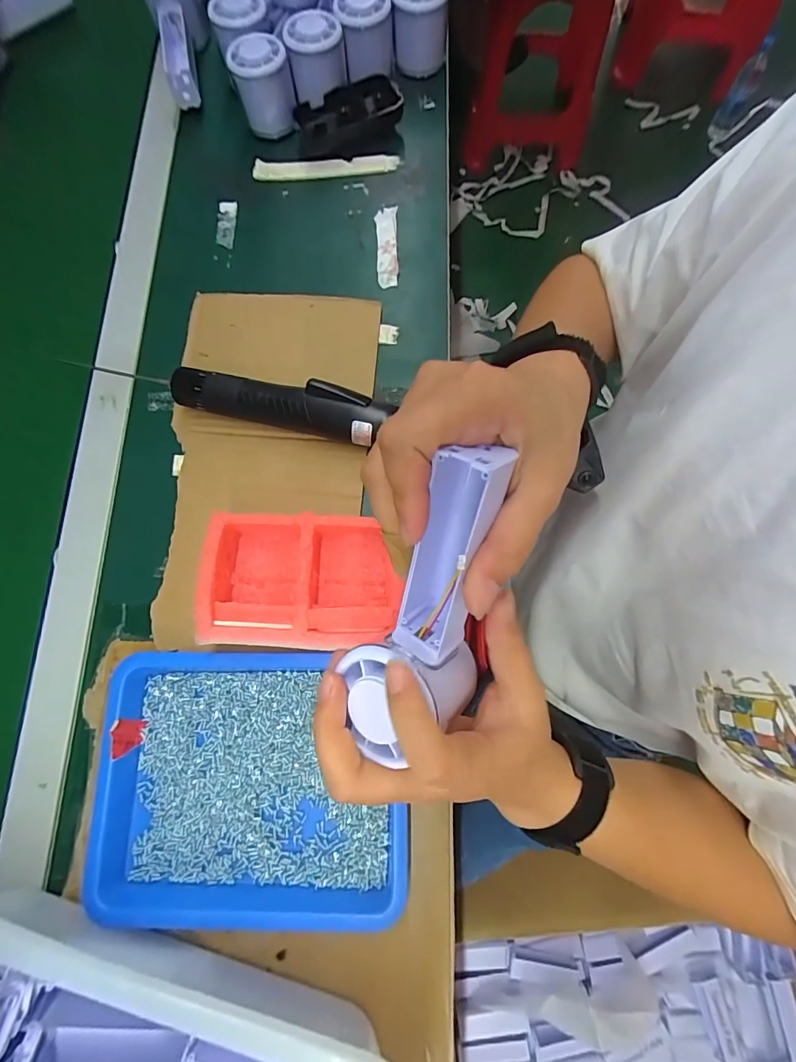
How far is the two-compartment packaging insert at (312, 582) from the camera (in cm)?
33.2
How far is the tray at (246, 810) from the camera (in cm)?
31.5
